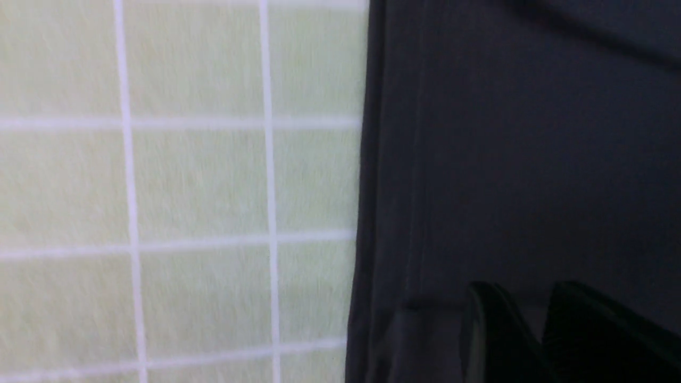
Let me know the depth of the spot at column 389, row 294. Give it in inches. roughly 7.5in
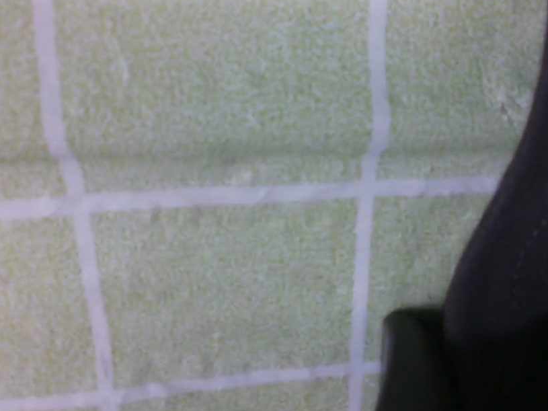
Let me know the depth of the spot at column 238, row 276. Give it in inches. roughly 4.3in
